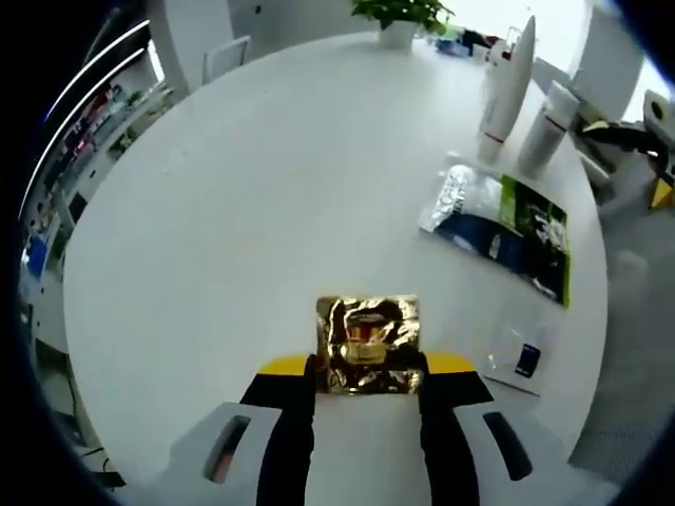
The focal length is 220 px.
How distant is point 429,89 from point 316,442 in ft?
1.628

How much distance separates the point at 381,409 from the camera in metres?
0.112

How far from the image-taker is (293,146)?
221 mm

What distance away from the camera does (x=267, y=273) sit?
6.02 inches

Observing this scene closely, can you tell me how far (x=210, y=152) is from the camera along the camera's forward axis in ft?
0.773

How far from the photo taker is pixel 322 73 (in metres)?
0.361

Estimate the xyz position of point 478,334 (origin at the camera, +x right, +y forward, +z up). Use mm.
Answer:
(80, 129, -51)

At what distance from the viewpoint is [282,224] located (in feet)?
0.564

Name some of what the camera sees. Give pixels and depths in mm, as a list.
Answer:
- green-and-blue pouch (506,222): 164 mm
- round white table (265,190): 190 mm
- crinkled gold foil sachet (367,344): 124 mm

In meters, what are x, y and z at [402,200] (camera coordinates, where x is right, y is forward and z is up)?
(0.036, 0.179, 0.048)

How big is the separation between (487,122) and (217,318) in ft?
0.997

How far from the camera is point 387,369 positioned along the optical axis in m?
0.122

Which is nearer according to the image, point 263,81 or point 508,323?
point 508,323

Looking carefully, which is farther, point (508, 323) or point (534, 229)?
point (534, 229)

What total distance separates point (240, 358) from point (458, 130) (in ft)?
1.096

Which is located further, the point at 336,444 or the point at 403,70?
the point at 403,70

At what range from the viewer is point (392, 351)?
12.1 cm

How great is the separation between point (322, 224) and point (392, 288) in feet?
0.240
